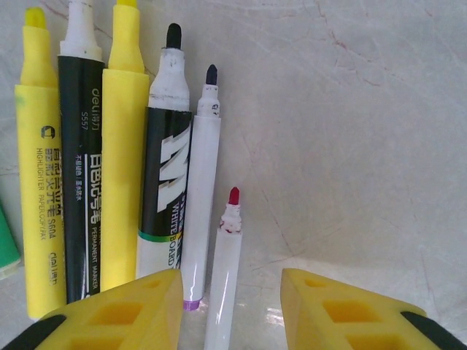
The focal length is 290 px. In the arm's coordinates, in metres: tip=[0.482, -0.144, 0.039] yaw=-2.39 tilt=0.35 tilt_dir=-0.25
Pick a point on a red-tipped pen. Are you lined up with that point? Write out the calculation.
Red-tipped pen: pixel (228, 251)
Going straight down, the gripper lands at: (237, 266)
Gap right in the picture ≈ -0.004 m
Gap up in the picture ≈ 0.005 m
Picture right, in the arm's axes = (cos(yaw), sin(yaw)) = (cos(-2.39), sin(-2.39)) = (-0.731, -0.683)
Picture up, in the arm's axes = (-sin(yaw), cos(yaw)) = (0.683, -0.731)
Move = gap right * picture right + gap up * picture up = -0.004 * (-0.731, -0.683) + 0.005 * (0.683, -0.731) = (0.006, -0.001) m
Goal = tip + move = (0.482, -0.144) + (0.006, -0.001) = (0.488, -0.145) m
Length of the move = sqrt(0.006^2 + (-0.001)^2) = 0.006 m
Lined up (within 0.02 m)? 0.006 < 0.02, so yes
